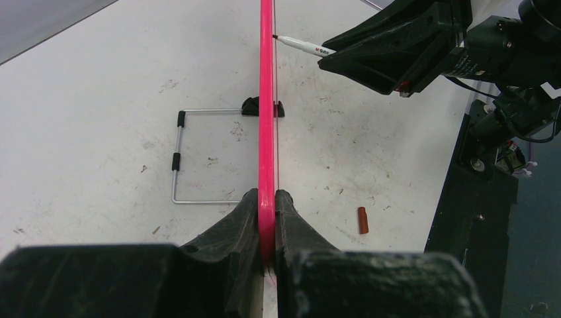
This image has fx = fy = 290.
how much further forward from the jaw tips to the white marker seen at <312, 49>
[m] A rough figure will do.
0.18
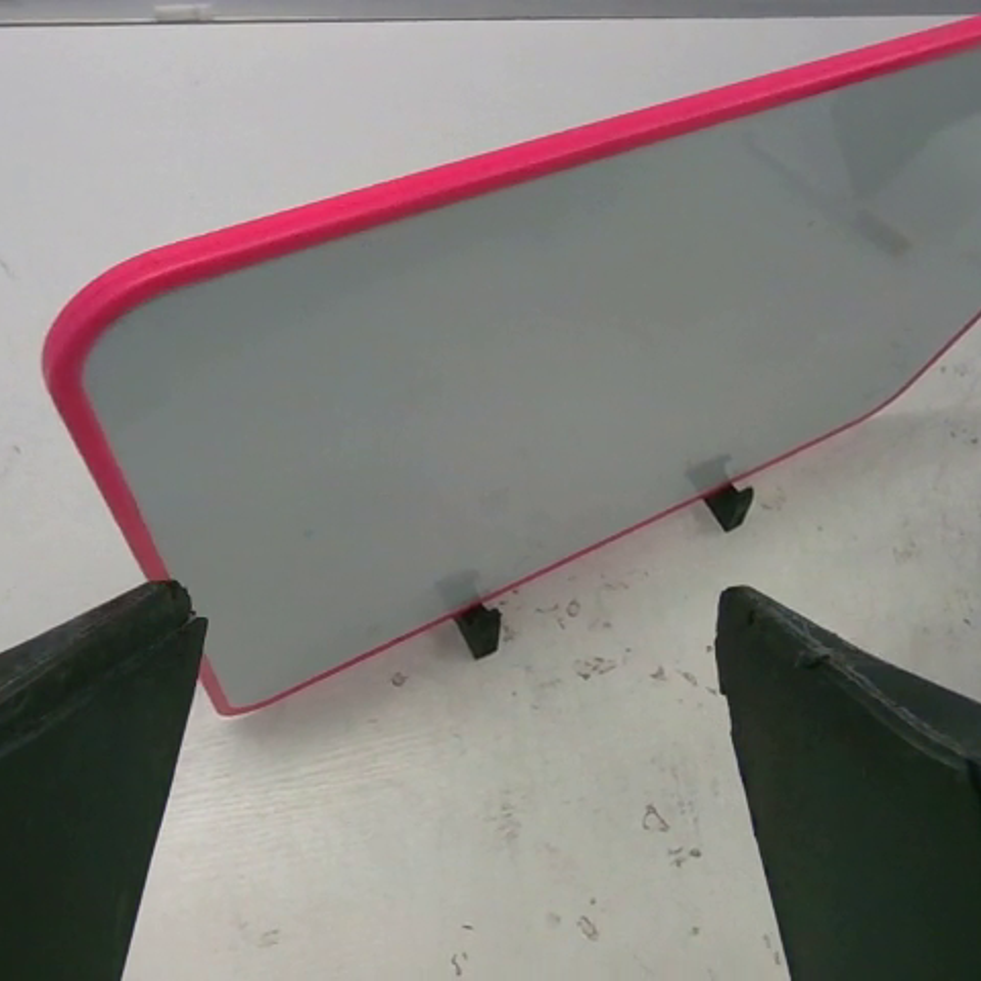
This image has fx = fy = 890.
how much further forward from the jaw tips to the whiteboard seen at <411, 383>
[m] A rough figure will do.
0.08
